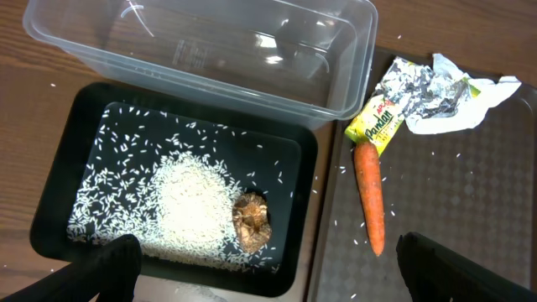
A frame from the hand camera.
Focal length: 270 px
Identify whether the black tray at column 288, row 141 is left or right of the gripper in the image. Right
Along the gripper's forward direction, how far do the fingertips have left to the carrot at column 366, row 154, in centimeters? Approx. 21.6 centimeters
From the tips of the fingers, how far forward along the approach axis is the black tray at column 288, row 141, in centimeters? Approx. 24.2 centimeters
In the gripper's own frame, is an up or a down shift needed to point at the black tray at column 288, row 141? Down
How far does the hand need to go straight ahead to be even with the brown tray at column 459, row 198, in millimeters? Approx. 219 millimeters
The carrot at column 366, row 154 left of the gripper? No
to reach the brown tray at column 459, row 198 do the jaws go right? Yes
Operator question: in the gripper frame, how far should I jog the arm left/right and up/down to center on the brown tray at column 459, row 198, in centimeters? Right by 24.7 centimeters, down by 13.8 centimeters
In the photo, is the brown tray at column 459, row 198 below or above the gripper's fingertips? Above
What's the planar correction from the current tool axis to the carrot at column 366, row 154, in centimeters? Right by 11.3 centimeters, down by 7.3 centimeters
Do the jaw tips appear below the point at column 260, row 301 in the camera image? No
